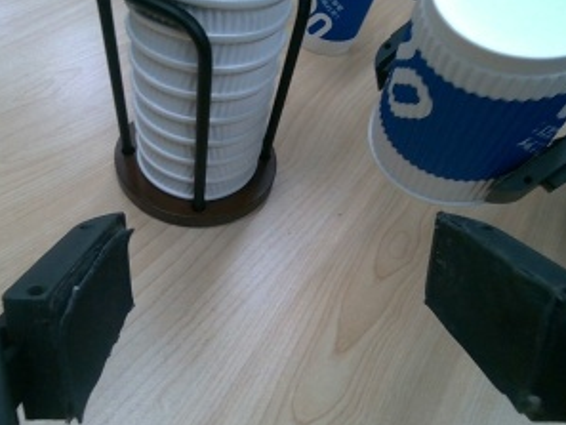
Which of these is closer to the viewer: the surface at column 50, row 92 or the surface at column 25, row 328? the surface at column 25, row 328
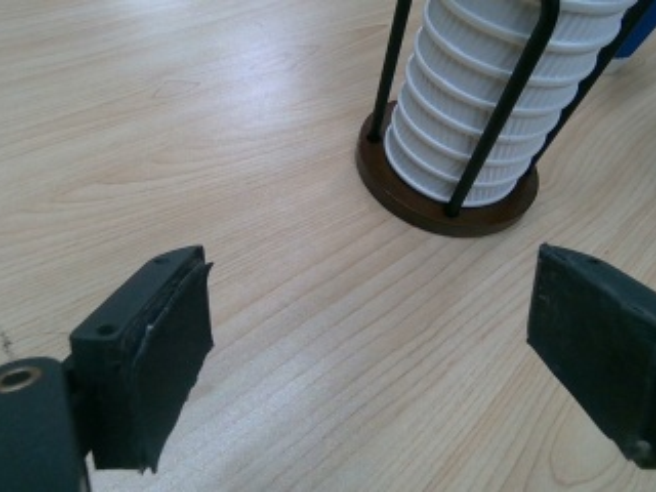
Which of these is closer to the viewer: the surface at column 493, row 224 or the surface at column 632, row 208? the surface at column 493, row 224
